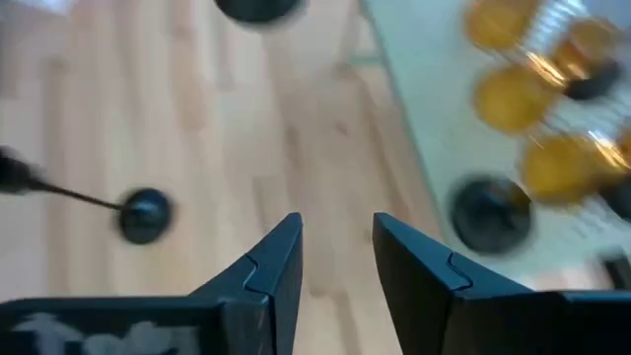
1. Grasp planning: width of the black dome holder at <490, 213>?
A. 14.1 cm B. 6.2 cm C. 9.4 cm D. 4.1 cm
B.
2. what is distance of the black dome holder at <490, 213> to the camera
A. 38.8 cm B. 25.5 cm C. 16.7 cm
B.
